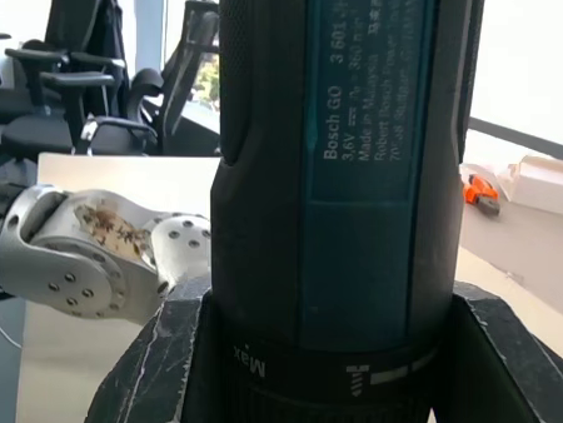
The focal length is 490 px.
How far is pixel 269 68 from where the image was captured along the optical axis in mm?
62

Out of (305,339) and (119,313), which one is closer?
(305,339)

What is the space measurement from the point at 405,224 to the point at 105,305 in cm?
22.7

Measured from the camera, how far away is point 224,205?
7.0cm

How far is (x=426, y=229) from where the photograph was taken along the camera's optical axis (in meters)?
0.065

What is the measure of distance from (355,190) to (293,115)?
0.040 feet

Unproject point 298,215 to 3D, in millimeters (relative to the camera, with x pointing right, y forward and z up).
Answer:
(2, 63, -1)

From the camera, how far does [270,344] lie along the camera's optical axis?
0.070 meters

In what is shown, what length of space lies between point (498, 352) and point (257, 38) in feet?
0.168

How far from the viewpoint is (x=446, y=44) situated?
0.060 m

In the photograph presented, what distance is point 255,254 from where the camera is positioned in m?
0.068

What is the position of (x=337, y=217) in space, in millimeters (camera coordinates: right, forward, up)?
(7, 63, -1)

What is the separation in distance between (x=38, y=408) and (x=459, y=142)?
0.242 m

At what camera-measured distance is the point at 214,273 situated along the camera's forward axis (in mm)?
77

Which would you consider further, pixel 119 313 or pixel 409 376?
pixel 119 313

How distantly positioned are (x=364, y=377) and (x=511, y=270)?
48.0 centimetres

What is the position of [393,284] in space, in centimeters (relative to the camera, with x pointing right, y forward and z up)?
(1.5, 6.6, -1.0)

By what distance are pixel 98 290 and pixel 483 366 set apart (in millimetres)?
224

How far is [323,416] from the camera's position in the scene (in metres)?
0.071

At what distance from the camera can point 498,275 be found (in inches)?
18.68
